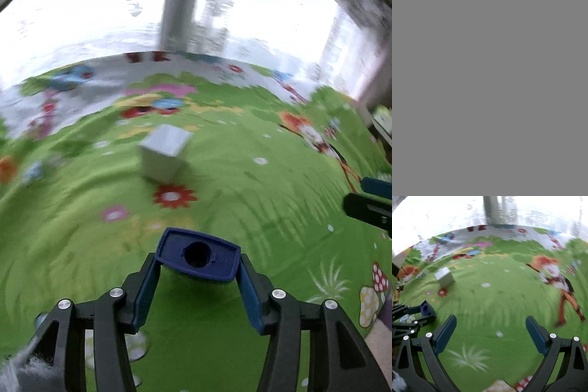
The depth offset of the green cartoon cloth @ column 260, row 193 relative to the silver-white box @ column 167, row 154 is four centimetres.
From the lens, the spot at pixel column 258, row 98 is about thirty-seven centimetres away.
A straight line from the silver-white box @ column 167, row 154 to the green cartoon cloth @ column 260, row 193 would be eleven centimetres long.
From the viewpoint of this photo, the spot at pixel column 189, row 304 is twelve centimetres away.
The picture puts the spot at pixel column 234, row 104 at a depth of thirty-three centimetres.
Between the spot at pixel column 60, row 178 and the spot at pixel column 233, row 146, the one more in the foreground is the spot at pixel column 60, row 178.
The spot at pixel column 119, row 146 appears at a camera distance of twenty-one centimetres.
